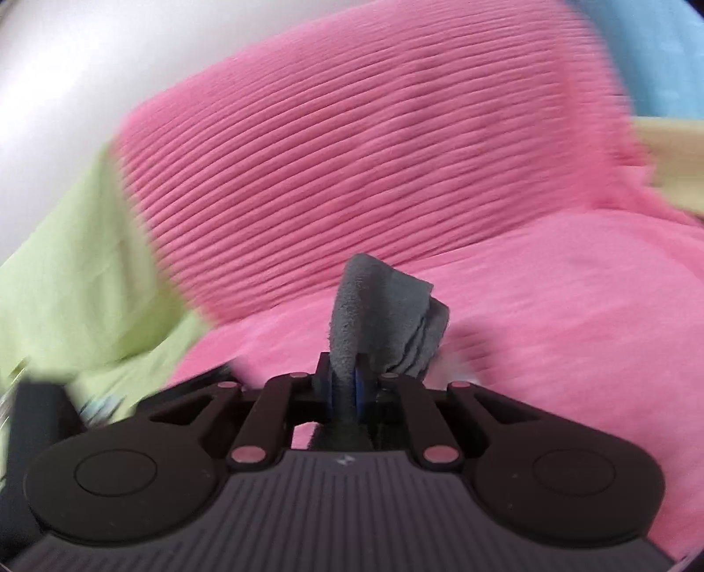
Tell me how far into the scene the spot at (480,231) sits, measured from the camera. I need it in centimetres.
Maybe 45.5cm.

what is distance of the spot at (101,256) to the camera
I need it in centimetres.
Roughly 54.4cm from the viewpoint.

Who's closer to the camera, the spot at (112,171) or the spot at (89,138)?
It's the spot at (112,171).

